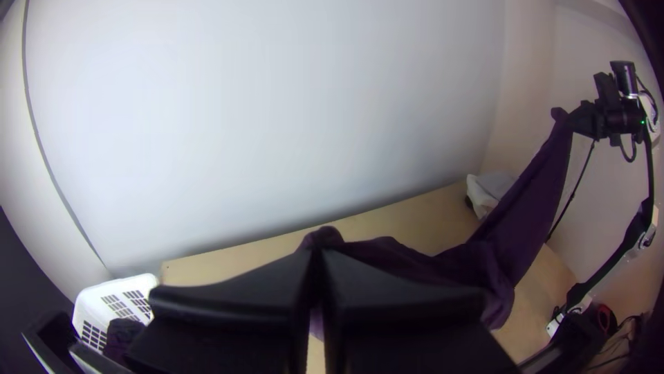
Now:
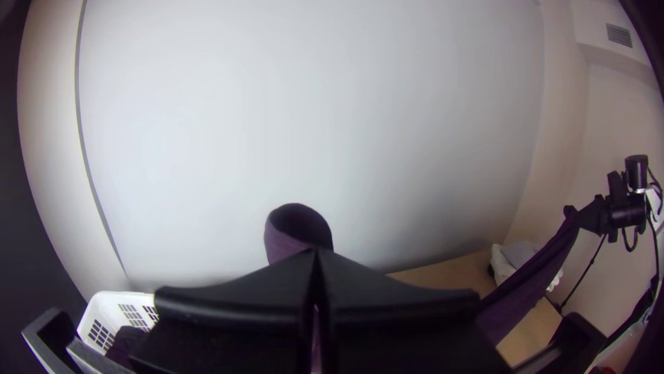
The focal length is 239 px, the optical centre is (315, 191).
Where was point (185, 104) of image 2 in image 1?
[129, 73]
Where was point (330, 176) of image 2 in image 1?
[284, 118]
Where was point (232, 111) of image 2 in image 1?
[175, 70]
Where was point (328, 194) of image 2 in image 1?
[285, 137]
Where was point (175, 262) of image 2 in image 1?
[147, 239]
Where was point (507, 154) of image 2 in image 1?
[472, 85]
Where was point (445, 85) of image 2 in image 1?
[397, 16]
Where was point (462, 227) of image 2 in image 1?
[433, 160]
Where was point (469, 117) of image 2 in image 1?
[427, 47]
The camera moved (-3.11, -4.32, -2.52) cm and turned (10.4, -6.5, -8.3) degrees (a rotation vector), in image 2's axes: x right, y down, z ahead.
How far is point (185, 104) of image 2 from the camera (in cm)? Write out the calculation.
Match in image 1: (129, 73)
Lens distortion: too large to triangulate
Depth by eye: about 53.0 cm
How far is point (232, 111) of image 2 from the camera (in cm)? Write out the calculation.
Match in image 1: (175, 70)
Lens distortion: too large to triangulate
Depth by eye: about 56.1 cm
